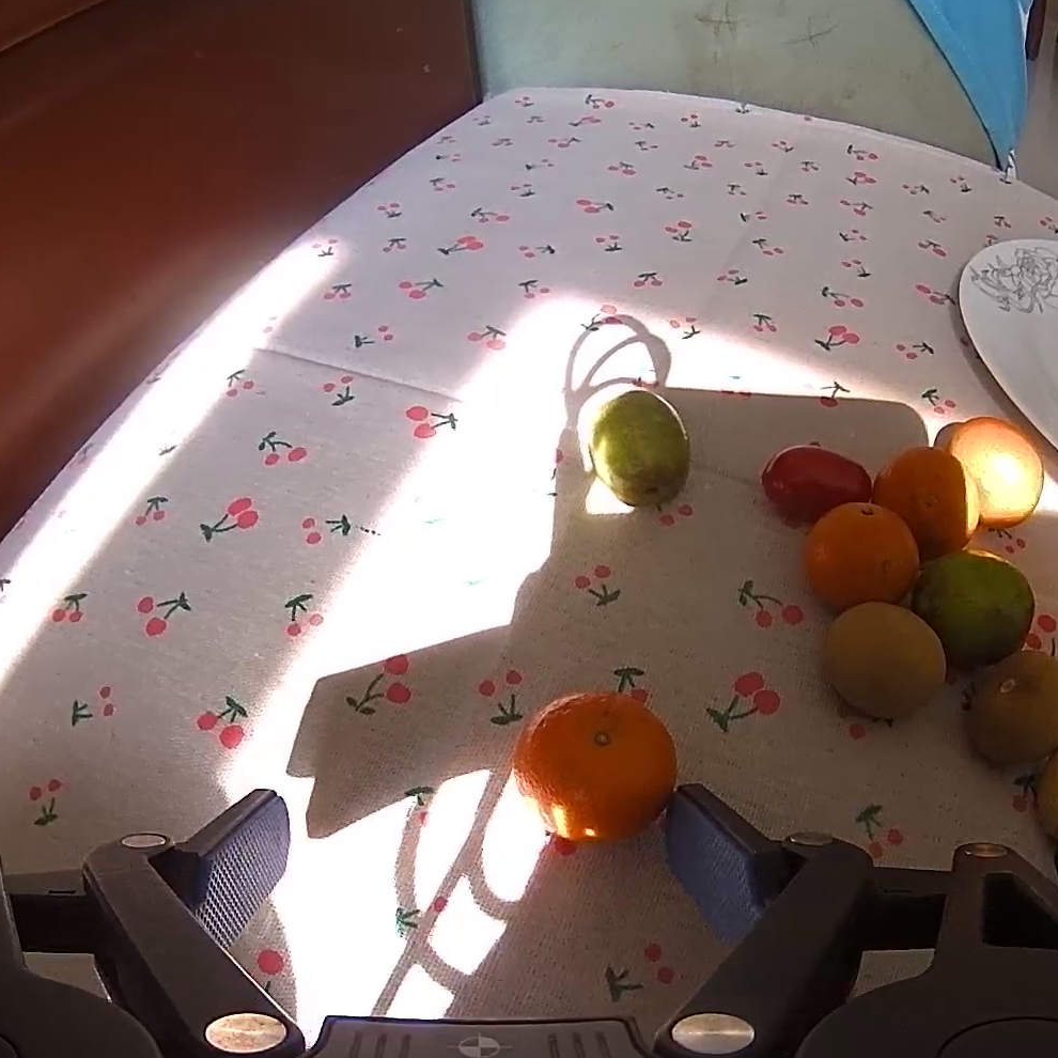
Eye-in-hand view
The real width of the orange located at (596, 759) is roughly 0.033 metres.
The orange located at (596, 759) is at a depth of 0.156 metres.
